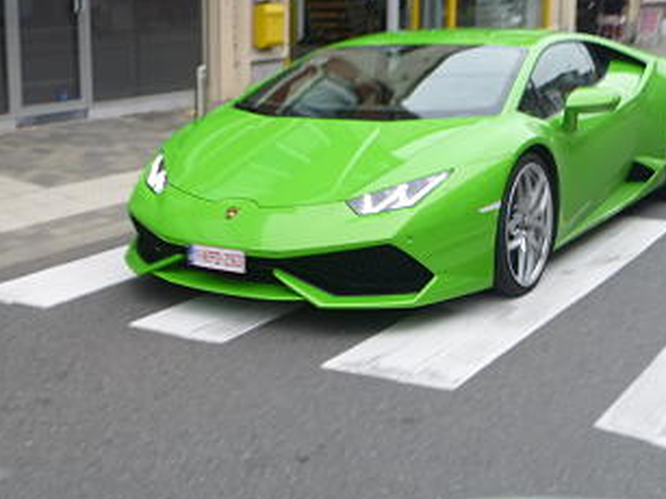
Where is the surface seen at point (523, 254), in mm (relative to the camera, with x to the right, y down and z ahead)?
(963, 21, 5484)

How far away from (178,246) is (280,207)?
0.54m

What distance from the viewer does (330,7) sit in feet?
67.3

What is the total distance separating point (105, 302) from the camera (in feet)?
17.4

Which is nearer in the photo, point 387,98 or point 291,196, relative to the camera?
point 291,196

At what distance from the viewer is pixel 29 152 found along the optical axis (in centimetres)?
959

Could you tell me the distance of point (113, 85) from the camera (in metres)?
12.0

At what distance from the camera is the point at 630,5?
28.3 metres

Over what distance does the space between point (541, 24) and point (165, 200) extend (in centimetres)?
1974

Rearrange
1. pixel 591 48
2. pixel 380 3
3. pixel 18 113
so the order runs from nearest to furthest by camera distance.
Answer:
1. pixel 591 48
2. pixel 18 113
3. pixel 380 3

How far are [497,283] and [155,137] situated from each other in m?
6.10

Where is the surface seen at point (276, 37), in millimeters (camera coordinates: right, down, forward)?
(-765, -2879, 14177)

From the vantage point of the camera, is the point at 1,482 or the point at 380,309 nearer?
the point at 1,482

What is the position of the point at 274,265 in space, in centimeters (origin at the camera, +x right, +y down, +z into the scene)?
(-27, 7, 478)

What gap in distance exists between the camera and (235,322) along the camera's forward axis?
4.97m

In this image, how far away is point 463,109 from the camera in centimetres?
565

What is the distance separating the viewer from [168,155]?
563 centimetres

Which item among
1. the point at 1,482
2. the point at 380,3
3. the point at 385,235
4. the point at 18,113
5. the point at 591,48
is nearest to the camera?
the point at 1,482

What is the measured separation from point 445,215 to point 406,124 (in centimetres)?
82

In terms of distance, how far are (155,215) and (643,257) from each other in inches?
114

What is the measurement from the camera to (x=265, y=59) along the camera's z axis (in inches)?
564

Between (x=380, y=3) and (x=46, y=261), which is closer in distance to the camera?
(x=46, y=261)

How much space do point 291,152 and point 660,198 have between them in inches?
145
